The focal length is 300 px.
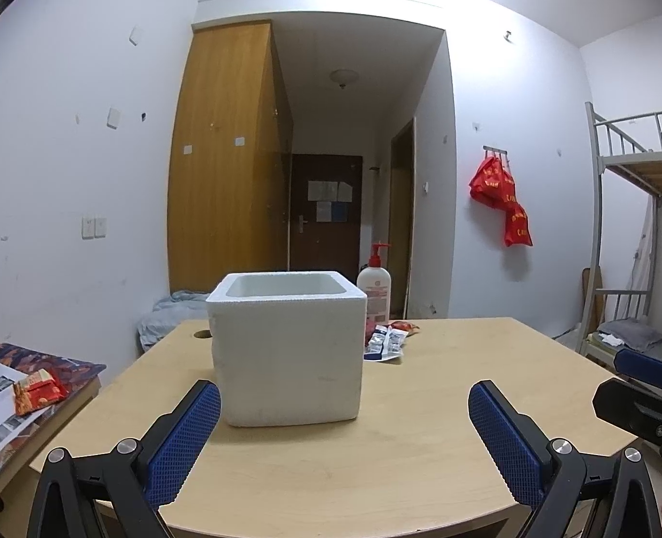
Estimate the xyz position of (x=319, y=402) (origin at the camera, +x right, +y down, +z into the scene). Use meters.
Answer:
(-0.014, 0.156, 0.324)

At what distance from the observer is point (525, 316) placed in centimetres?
185.6

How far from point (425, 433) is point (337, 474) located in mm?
124

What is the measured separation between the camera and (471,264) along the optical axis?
70.28 inches

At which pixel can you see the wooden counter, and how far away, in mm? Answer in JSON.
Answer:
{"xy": [414, 423], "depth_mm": 325}

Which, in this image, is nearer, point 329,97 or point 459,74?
point 459,74

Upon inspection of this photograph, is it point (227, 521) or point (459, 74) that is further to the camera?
point (459, 74)

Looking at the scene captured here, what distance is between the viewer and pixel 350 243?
438.9 centimetres

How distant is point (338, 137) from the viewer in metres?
4.163

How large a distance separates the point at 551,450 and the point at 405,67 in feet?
9.995

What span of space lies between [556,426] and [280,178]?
10.557 ft

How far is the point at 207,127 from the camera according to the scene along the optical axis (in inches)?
66.00

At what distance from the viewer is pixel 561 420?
0.279 metres

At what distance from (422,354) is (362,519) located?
386mm

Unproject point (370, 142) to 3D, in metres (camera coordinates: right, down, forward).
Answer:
(0.572, -1.919, 4.181)

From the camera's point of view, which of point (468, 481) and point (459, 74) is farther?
point (459, 74)

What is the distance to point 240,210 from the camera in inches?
69.68

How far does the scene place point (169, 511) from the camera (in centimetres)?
16.8
